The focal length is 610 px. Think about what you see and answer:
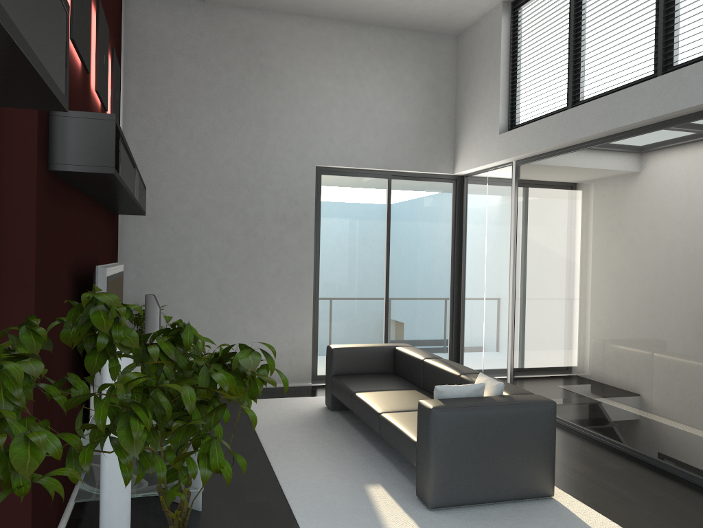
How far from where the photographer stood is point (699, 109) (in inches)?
173

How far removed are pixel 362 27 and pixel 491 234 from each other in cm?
303

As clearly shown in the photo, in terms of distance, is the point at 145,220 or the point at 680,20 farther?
the point at 145,220

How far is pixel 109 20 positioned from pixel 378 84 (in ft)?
10.8

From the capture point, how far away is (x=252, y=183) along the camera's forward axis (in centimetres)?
724

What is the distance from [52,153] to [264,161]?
4356mm

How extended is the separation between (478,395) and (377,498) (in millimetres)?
958

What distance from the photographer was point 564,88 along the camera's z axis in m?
5.99

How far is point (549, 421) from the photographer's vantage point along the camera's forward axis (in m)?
4.01

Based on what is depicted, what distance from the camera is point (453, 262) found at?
26.7ft

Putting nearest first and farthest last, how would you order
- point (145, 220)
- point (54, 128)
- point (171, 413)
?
point (171, 413)
point (54, 128)
point (145, 220)

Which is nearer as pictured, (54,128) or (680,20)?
(54,128)

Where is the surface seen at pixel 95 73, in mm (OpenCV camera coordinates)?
(-1957, -1449, 4647)

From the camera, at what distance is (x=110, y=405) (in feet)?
3.34

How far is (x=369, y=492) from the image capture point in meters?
4.09

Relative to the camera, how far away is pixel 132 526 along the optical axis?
3522mm

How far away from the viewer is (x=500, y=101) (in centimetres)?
687

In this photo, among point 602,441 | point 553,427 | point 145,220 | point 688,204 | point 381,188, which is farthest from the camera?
point 381,188

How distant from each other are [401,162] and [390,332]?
2.19 metres

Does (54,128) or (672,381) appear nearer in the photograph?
(54,128)

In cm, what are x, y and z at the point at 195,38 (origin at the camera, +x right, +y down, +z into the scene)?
(-180, -259, 703)

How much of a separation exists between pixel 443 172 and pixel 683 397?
4234 millimetres

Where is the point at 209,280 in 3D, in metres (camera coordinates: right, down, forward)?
(-1.66, 0.19, 7.12)
